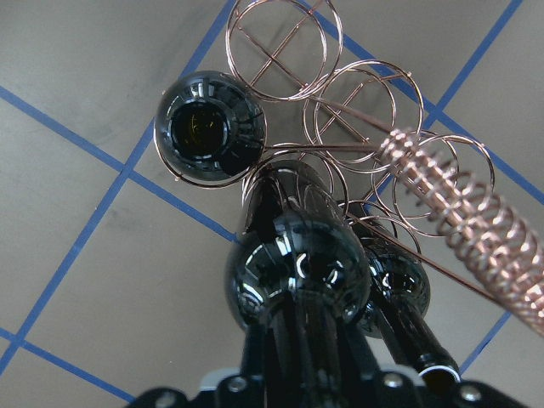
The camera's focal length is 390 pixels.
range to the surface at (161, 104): 251 millimeters
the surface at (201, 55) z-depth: 391 millimeters
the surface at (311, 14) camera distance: 389 millimeters
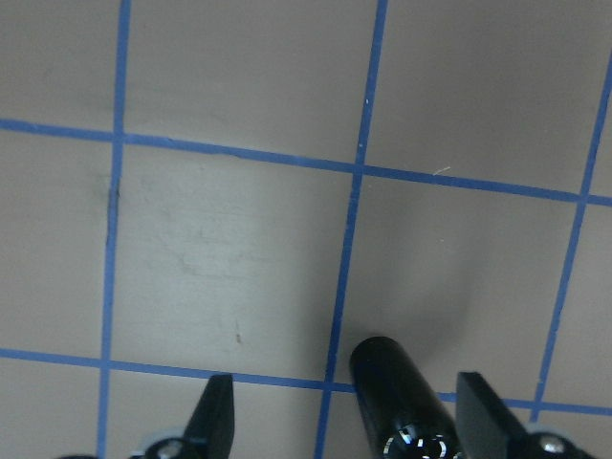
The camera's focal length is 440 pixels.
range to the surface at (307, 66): 433 millimeters
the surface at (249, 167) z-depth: 447 millimeters
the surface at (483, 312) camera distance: 482 millimeters
